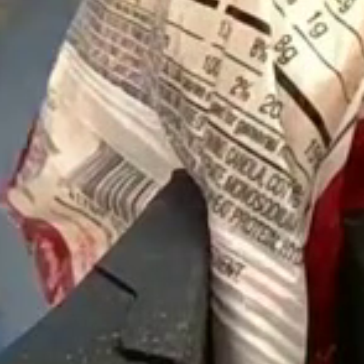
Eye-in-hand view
1. In this picture, how far from the camera is the packet at (251, 283), in inches?
3.3in
2. Tell me if the surface at (350, 317) is beyond 6.3in from the camera. (yes/no)
no
3. What's the camera's distance to the surface at (122, 50), in inches?
4.6in
4. What depth would a depth sensor at the camera report for the surface at (226, 204), in inches?
3.3in
5. If I'm looking through this camera, how far away is the surface at (60, 33), in inches?
17.5in
6. What's the range from the camera to the surface at (55, 233), in inches?
5.1in
